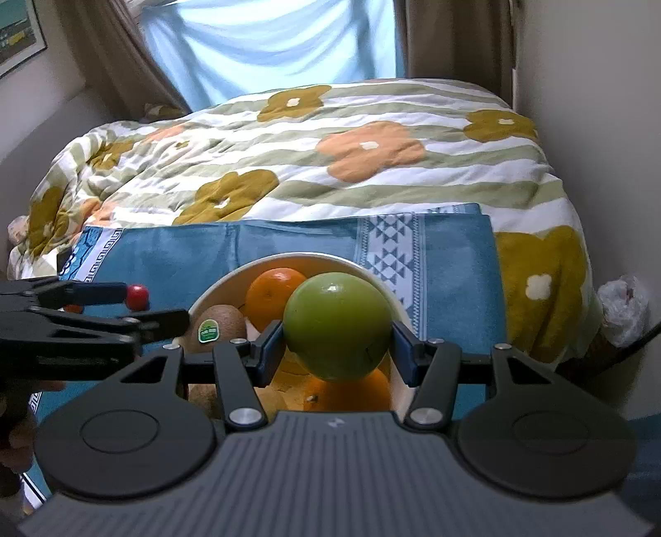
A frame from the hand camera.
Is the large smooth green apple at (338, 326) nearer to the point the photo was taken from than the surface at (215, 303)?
yes
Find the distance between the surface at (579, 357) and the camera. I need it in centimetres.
49.5 centimetres
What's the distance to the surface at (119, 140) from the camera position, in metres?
1.172 metres
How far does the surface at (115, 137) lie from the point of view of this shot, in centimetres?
118.1 centimetres
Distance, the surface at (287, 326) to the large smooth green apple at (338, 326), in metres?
0.024 metres
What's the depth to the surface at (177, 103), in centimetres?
146.0 centimetres
